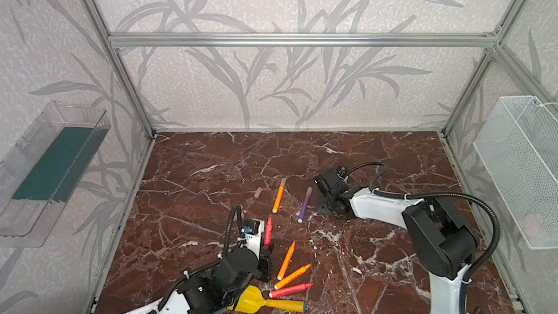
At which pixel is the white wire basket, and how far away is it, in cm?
(546, 204), 78.5 cm
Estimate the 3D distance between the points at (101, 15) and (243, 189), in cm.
67.0
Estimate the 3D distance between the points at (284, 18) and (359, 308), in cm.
84.8
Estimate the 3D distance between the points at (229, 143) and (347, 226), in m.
0.54
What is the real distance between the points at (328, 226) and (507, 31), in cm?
79.4
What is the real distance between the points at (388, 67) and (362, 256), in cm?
63.0
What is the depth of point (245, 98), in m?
1.17
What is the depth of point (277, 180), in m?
1.09
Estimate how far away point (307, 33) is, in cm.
97.2
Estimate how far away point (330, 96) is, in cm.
116.1
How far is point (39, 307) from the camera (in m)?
0.73
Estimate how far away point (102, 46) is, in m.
0.96
